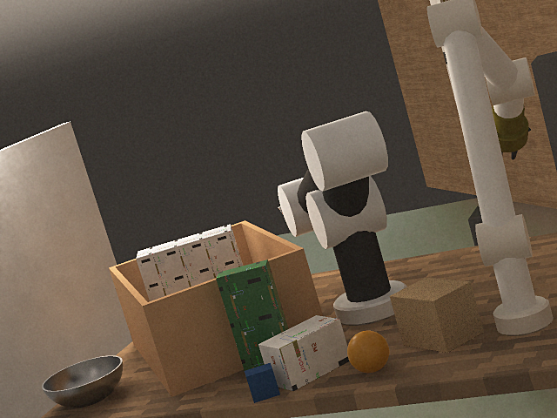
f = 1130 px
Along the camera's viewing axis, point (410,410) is 3.83 meters out.
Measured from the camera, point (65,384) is 2.11 meters away.
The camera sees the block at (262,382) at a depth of 1.81 meters.
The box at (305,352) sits 1.83 meters from the camera.
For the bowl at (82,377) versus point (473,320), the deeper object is the bowl at (82,377).
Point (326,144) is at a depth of 1.87 meters.
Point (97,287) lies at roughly 2.58 meters from the camera.
